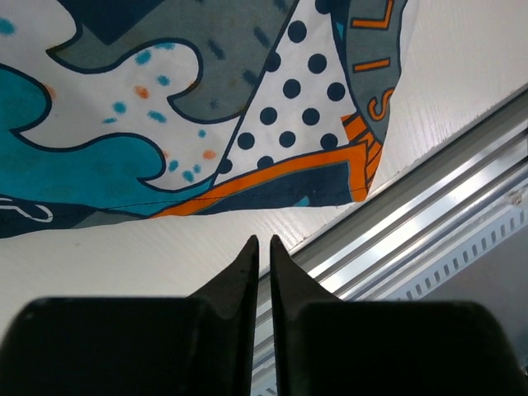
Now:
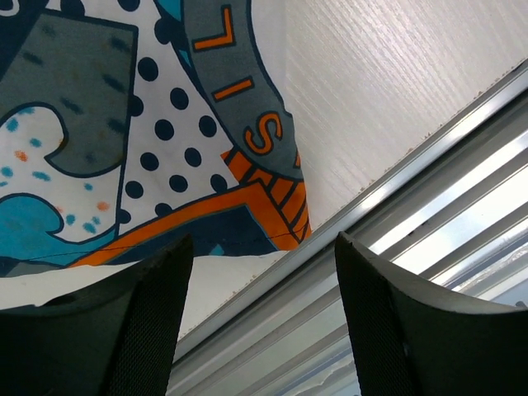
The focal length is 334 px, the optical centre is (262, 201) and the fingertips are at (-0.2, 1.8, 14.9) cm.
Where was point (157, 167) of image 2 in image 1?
[274, 122]
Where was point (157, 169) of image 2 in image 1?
[273, 124]
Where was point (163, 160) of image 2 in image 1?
[282, 116]
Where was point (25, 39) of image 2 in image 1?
out of view
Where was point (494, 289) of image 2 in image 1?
[453, 244]
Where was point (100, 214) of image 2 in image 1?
[203, 163]
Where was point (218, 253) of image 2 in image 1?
[303, 204]
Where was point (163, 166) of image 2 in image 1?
[280, 121]
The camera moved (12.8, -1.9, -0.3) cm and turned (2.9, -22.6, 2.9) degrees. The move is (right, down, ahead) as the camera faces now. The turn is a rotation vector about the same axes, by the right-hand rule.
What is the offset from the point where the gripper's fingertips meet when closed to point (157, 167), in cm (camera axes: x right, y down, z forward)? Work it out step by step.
In image 1: (274, 122)
Lens distortion: small
Corrected for the turn = (274, 122) rotated by (-2.9, 22.6, -2.9) degrees = (410, 129)
Shift in x = 410 - 157 = 253 px
Pixels from centre = 410 - 262 = 148 px
Depth = (focal length * move right - pixels from centre * move ahead) / shift = (334 * 12.8 - 148 * (-0.3)) / 253 = (4275.2 - (-44.4)) / 253 = 4319.6 / 253 = 17.1 cm
Right of the camera = (x - centre x) * depth / focal length = (157 - 262) * 17.1 / 334 = -5.4 cm
Down from the camera = (y - centre y) * depth / focal length = (167 - 201) * 17.1 / 334 = -1.7 cm
Offset = (right, down, depth) - fingertips = (-5.4, -1.7, 17.1) - (-0.2, 1.8, 14.9) = (-5.2, -3.5, 2.2) cm
Is that point where the fingertips would close? no
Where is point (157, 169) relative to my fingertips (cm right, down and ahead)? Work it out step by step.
In image 1: (273, 124)
Lens distortion: small
Corrected for the turn = (273, 124) rotated by (-2.9, 22.6, -2.9) degrees = (409, 131)
Shift in x = 409 - 157 = 252 px
Pixels from centre = 409 - 262 = 147 px
Depth = (focal length * move right - pixels from centre * move ahead) / shift = (334 * 12.8 - 147 * (-0.3)) / 252 = (4275.2 - (-44.1)) / 252 = 4319.3 / 252 = 17.1 cm
Right of the camera = (x - centre x) * depth / focal length = (157 - 262) * 17.1 / 334 = -5.4 cm
Down from the camera = (y - centre y) * depth / focal length = (169 - 201) * 17.1 / 334 = -1.6 cm
Offset = (right, down, depth) - fingertips = (-5.4, -1.6, 17.1) - (-0.2, 1.8, 14.9) = (-5.2, -3.4, 2.2) cm
Is that point where the fingertips would close? no
